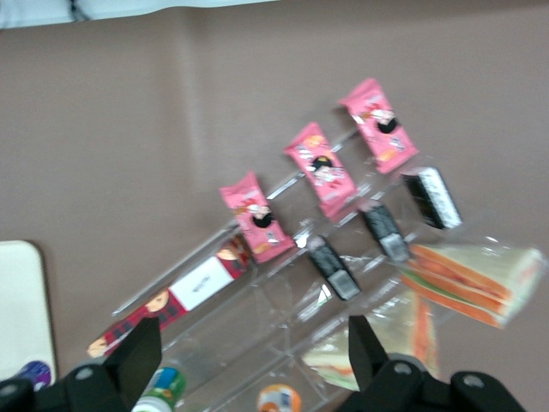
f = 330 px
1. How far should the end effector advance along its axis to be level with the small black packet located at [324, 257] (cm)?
Approx. 23.0 cm
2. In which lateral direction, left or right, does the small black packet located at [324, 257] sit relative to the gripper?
Right
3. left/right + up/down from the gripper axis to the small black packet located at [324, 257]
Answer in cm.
6.3 cm to the right and 3.7 cm down
